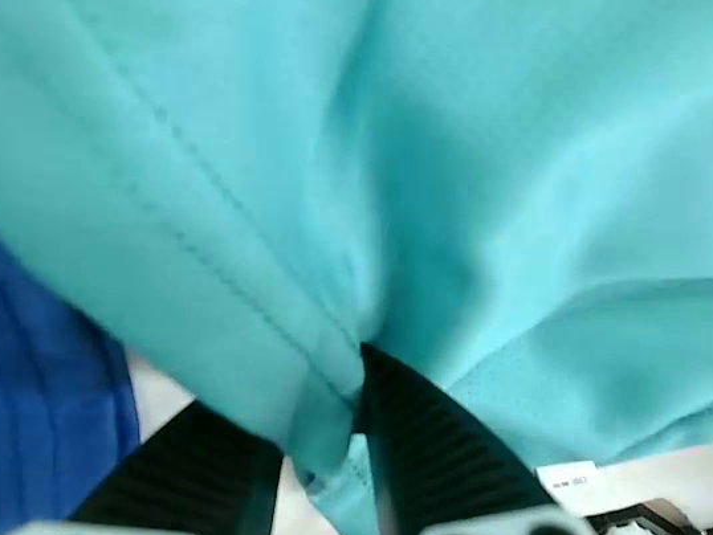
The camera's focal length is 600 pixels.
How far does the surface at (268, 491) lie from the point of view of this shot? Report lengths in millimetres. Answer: around 97 mm
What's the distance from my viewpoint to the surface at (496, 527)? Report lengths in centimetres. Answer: around 7.6 cm
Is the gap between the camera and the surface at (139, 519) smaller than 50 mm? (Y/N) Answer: N
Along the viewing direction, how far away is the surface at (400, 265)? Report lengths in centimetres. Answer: around 11.5 cm
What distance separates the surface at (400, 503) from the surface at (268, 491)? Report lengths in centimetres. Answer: around 2.3 cm
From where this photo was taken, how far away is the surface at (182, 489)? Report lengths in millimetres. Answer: around 87 mm
